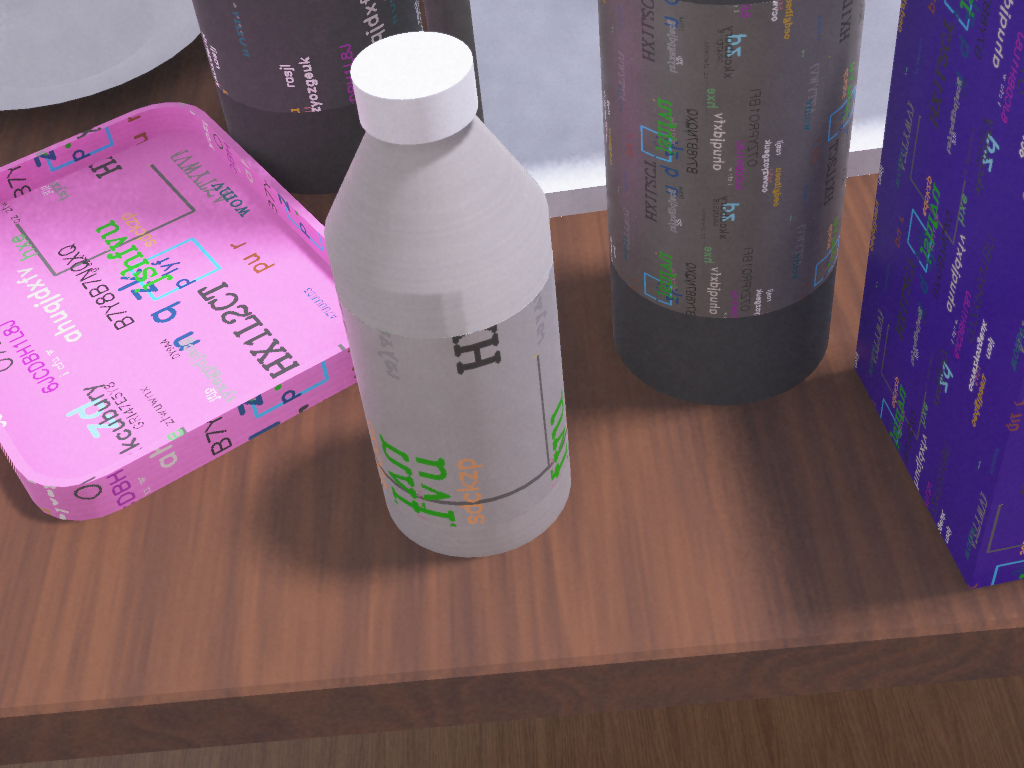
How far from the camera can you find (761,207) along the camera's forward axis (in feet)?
1.312

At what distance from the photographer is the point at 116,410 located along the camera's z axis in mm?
478

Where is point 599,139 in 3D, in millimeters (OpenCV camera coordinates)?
(35, -99, 551)

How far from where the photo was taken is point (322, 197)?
560 millimetres

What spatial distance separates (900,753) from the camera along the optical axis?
1186 millimetres

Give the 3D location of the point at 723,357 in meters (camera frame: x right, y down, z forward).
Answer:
(0.069, -0.009, 0.443)

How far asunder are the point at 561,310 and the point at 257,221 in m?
0.135

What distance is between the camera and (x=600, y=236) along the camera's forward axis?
1.730 ft

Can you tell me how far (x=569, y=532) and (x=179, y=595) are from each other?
122 millimetres

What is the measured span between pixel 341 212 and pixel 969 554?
203mm

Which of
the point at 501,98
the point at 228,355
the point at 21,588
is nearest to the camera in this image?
the point at 21,588

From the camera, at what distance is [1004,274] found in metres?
0.336

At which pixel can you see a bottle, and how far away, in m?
[449,306], 0.349 m

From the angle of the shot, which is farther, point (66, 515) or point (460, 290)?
point (66, 515)

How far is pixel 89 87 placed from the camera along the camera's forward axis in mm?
610

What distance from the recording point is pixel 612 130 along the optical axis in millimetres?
410

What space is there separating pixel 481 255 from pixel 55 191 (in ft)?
0.976

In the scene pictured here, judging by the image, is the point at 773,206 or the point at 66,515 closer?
the point at 773,206
